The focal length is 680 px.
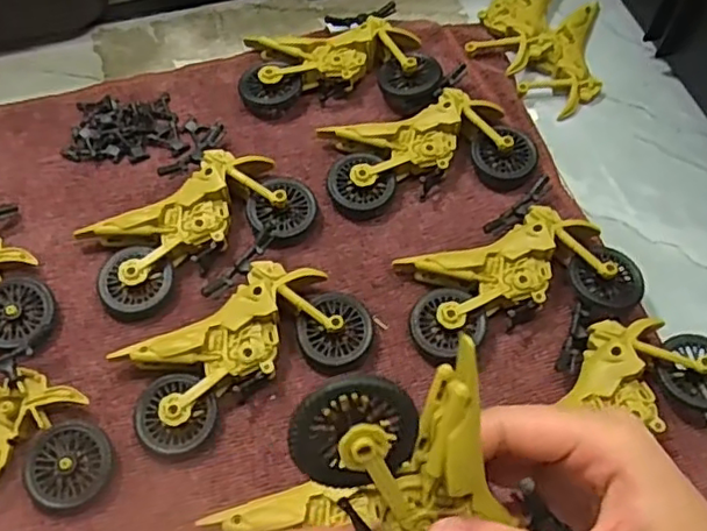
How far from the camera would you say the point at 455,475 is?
0.199 m

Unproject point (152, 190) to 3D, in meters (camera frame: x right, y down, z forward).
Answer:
(-0.111, -0.042, 0.379)

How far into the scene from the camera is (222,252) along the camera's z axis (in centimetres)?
35.6

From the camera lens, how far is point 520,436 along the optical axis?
22.0 centimetres

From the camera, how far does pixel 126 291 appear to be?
13.33 inches

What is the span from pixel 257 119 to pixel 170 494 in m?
0.216

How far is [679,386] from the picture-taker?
1.057ft

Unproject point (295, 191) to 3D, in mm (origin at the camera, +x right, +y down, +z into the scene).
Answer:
(-31, -40, 369)

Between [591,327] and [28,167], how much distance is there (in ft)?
1.020

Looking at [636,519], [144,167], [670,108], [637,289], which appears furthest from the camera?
[670,108]

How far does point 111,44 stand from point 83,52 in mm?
18

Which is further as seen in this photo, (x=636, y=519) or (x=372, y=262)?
(x=372, y=262)

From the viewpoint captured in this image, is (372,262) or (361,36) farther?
(361,36)

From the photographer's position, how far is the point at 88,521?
293 millimetres

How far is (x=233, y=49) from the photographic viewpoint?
436mm

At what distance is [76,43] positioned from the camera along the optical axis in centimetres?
43.5

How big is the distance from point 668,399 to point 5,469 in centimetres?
30.4

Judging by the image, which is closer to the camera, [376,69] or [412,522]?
[412,522]

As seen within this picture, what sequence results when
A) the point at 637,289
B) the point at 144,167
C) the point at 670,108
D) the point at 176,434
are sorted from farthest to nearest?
the point at 670,108
the point at 144,167
the point at 637,289
the point at 176,434

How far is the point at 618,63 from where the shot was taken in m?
0.440

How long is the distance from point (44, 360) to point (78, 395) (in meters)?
0.030

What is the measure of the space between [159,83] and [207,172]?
0.300 ft

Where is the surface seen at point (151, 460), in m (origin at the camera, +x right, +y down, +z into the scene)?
(-0.091, 0.087, 0.307)
